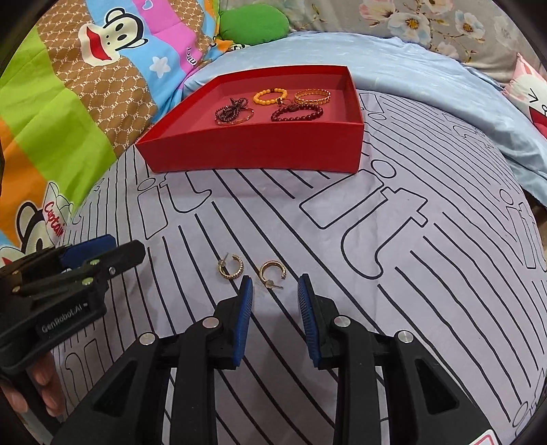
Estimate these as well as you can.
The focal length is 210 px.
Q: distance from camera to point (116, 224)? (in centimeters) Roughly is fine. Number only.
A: 19
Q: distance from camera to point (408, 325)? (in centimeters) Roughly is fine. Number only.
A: 10
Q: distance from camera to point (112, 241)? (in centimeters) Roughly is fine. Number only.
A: 15
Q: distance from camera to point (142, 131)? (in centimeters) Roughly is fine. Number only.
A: 35
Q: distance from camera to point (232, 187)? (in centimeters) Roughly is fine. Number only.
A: 19
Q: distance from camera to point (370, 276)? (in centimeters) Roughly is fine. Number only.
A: 12
